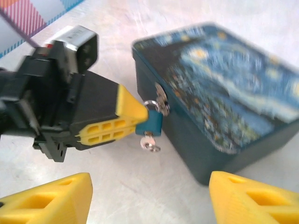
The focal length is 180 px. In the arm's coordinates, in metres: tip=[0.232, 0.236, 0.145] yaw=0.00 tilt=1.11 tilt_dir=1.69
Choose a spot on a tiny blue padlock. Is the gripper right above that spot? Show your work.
Tiny blue padlock: at (152, 125)
Going straight down, the gripper lands at: (177, 216)
Offset right in the image ≈ -0.009 m
Offset up in the image ≈ 0.066 m
Image right, in the arm's axes = (cos(yaw), sin(yaw)) = (cos(0.00), sin(0.00)) = (1.000, 0.000)
Image up, in the arm's axes = (-sin(yaw), cos(yaw)) = (0.000, 1.000)
Move = offset right * image right + offset up * image up = -0.009 * (1.000, 0.000) + 0.066 * (0.000, 1.000) = (-0.009, 0.066) m
Target = tip + move = (0.232, 0.236) + (-0.009, 0.066) = (0.223, 0.302) m
Length of the move = sqrt((-0.009)^2 + 0.066^2) = 0.067 m
Lined up (within 0.02 m)? 0.067 >= 0.02, so no
